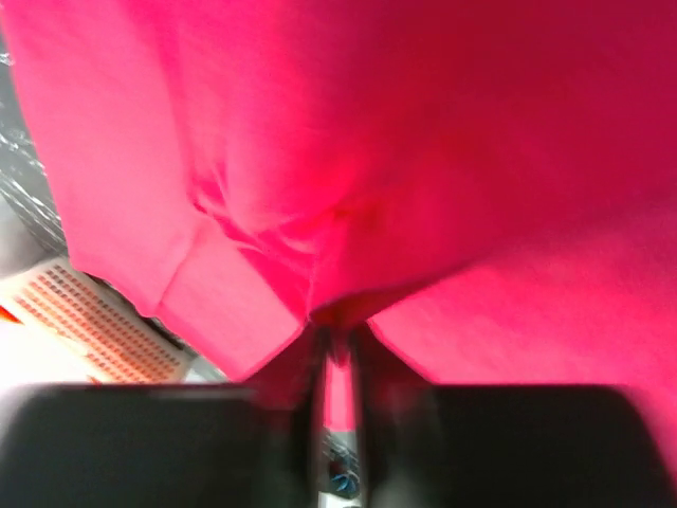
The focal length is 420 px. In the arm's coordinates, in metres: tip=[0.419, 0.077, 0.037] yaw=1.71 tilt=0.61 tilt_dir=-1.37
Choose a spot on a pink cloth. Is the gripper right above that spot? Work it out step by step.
Pink cloth: pixel (264, 163)
Where the gripper would land: (349, 297)
Gap right in the picture ≈ -0.045 m
Gap up in the picture ≈ 0.035 m
Picture right, in the arm's axes = (cos(yaw), sin(yaw)) = (cos(1.71), sin(1.71)) = (-0.139, 0.990)
Picture up, in the arm's axes = (-sin(yaw), cos(yaw)) = (-0.990, -0.139)
Move = gap right × picture right + gap up × picture up = -0.045 × (-0.139, 0.990) + 0.035 × (-0.990, -0.139) = (-0.028, -0.049) m
Goal = tip + move = (0.419, 0.077) + (-0.028, -0.049) = (0.391, 0.028) m
Length of the move = √((-0.028)² + (-0.049)²) = 0.056 m
Lined up (within 0.02 m)? 0.056 ≥ 0.02, so no
